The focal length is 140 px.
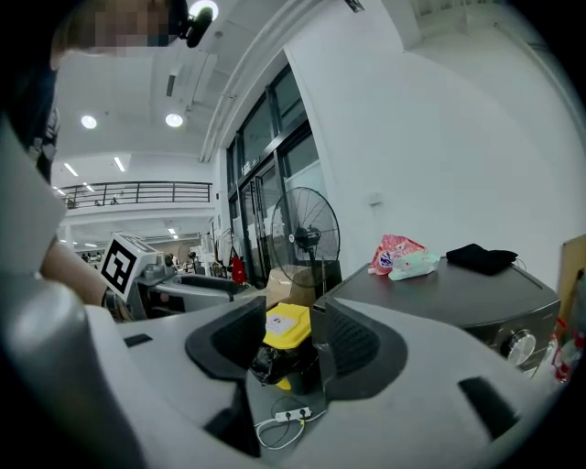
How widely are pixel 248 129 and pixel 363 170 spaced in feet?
12.856

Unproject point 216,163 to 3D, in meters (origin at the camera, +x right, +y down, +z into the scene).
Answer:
(-2.815, -2.400, 4.297)

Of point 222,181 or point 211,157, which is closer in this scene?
point 222,181

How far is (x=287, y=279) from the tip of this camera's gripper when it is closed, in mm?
1463

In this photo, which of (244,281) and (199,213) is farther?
(199,213)

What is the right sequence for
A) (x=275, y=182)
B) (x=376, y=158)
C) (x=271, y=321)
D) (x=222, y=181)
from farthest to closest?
(x=222, y=181) → (x=275, y=182) → (x=376, y=158) → (x=271, y=321)

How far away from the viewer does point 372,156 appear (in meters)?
0.884

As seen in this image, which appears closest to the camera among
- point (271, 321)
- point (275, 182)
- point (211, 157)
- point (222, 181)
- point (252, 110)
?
point (271, 321)

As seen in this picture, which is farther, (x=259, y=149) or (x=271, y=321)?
(x=259, y=149)

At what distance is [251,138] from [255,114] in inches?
28.29

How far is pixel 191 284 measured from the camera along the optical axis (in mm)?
175

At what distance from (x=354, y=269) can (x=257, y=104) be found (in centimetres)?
434.5

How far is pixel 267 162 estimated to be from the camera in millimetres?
2438

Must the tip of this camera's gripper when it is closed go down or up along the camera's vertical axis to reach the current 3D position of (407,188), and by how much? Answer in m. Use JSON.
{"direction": "up", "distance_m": 0.328}

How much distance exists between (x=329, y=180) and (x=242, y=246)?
297.9cm

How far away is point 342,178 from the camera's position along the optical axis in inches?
42.77

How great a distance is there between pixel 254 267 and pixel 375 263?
3085mm

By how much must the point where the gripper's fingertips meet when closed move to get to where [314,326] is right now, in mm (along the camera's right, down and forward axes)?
(64, 223, 236)

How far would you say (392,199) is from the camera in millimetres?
821

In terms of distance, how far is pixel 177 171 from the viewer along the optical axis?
3808 millimetres

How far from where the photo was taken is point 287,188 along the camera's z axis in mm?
2161

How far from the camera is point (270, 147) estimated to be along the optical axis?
223.9 cm

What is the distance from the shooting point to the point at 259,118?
2.888 metres

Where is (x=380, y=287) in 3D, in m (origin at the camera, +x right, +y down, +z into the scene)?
(0.275, 0.184, 0.380)

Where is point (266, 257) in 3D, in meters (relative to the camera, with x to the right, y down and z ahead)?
(-0.544, 0.551, 2.647)

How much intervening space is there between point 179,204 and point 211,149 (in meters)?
2.338

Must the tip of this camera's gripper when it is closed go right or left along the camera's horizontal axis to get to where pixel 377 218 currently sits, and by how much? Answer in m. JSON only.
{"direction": "right", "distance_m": 0.612}
